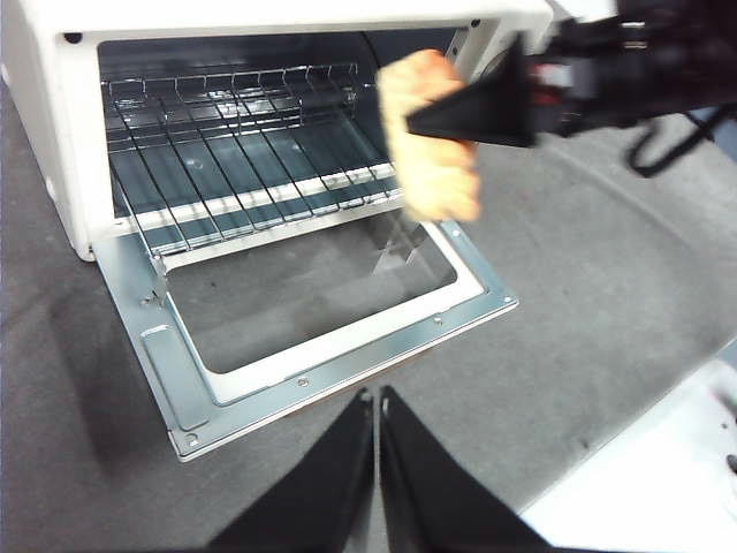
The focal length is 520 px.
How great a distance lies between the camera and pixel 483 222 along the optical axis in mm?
557

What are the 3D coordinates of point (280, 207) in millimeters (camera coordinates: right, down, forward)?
(-78, -56, 422)

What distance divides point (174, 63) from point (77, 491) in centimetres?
33.6

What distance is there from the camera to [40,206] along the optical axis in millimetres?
401

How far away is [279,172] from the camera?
1.501 ft

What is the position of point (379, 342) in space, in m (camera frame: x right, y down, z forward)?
(0.002, 0.048, 0.381)

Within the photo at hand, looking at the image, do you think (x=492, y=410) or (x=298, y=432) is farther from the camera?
(x=492, y=410)

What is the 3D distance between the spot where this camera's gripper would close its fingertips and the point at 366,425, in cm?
2.4

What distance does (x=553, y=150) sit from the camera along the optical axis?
68.3cm

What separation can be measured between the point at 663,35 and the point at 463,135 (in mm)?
107

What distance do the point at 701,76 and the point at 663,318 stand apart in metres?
0.366

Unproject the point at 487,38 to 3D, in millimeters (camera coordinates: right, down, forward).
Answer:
(81, -175, 386)

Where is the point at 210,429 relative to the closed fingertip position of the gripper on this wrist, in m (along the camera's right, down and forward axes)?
(-0.098, 0.059, 0.183)

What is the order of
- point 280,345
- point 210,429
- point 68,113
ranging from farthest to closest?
point 280,345 → point 210,429 → point 68,113

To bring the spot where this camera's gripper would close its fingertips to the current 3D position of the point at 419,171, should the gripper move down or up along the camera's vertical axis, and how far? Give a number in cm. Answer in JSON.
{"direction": "up", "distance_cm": 9.2}

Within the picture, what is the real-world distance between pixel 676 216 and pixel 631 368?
0.287 metres

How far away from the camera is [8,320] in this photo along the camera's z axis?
345 mm

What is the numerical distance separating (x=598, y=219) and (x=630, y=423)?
0.259 meters

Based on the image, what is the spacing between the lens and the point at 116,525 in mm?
300

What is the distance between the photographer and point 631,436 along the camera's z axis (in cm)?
45.6

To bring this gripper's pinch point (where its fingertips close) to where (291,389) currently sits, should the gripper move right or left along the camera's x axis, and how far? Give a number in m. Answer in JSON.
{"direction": "left", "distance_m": 0.056}

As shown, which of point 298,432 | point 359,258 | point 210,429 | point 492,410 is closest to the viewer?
point 210,429

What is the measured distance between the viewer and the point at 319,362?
0.356 m

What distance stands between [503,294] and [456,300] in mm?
48

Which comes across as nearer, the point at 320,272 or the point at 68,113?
the point at 68,113

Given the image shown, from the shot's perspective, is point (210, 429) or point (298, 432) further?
point (298, 432)

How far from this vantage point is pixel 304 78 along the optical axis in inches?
20.16
